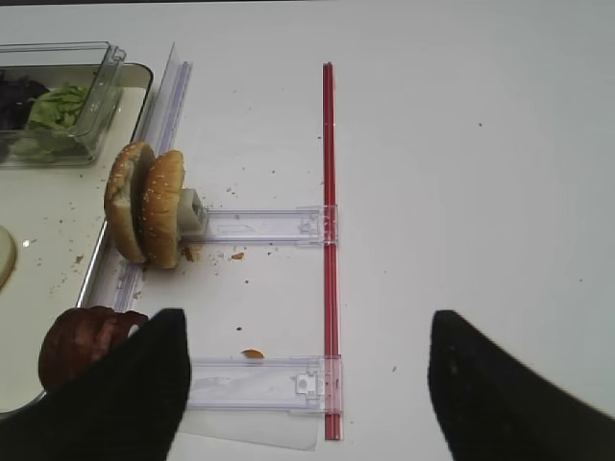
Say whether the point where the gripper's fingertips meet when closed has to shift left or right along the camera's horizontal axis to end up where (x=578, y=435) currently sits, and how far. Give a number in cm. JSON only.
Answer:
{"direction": "right", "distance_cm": 3.8}

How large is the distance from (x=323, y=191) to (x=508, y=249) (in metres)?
0.17

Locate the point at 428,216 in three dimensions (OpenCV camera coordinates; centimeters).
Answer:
(10.3, 0.0, 41.1)

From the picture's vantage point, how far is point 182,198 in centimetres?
37.3

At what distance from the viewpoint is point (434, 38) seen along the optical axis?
56.4 centimetres

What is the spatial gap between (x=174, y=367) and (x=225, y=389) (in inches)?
9.35

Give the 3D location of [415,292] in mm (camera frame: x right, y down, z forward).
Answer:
(83, 60, 368)

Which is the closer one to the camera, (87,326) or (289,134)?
(87,326)

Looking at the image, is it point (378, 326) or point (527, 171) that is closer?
point (378, 326)

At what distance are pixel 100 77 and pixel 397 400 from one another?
1.349 feet

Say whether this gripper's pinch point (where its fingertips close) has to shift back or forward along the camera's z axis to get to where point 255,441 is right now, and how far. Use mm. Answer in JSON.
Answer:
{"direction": "forward", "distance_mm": 188}

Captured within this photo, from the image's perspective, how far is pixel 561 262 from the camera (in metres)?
0.38

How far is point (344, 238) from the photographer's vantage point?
0.40 metres

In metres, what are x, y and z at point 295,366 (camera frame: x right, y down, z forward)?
(-0.011, 0.107, 0.336)

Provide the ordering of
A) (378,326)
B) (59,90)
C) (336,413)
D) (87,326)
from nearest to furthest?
1. (87,326)
2. (336,413)
3. (378,326)
4. (59,90)

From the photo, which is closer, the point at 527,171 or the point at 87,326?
the point at 87,326

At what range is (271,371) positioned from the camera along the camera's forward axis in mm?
334

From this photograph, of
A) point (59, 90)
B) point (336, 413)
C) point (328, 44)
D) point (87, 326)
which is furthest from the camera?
point (328, 44)

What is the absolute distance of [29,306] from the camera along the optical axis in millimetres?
369

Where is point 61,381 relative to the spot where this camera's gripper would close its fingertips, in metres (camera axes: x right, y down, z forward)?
(-0.144, 0.063, 0.156)

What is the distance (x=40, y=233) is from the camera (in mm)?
410

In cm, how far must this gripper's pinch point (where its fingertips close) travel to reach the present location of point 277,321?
24.4

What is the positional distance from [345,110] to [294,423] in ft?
1.02

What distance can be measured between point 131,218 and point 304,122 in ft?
0.72

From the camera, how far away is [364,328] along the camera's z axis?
1.154 ft

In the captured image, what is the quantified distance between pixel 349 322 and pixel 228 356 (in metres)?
0.09

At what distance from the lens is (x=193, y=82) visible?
52.9cm
